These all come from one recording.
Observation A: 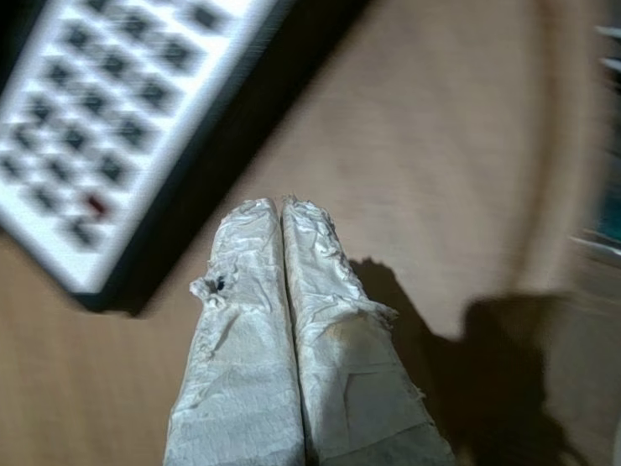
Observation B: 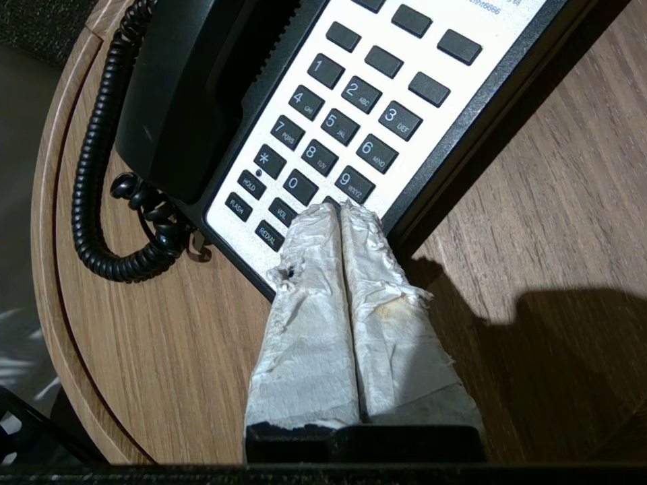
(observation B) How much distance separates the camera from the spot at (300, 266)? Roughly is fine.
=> 0.09 m
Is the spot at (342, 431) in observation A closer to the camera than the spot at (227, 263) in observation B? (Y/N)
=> Y
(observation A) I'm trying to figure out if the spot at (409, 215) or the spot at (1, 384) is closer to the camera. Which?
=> the spot at (409, 215)
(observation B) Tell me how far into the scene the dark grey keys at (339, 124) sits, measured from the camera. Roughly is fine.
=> 0.18 m
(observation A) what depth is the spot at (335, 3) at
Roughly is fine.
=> 0.18 m
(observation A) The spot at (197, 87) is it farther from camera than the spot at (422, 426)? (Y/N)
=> Y
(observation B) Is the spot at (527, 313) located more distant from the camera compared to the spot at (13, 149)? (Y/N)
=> N
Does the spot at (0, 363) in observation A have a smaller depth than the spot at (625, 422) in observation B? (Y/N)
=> N
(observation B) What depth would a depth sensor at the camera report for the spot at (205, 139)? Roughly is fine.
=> 0.20 m
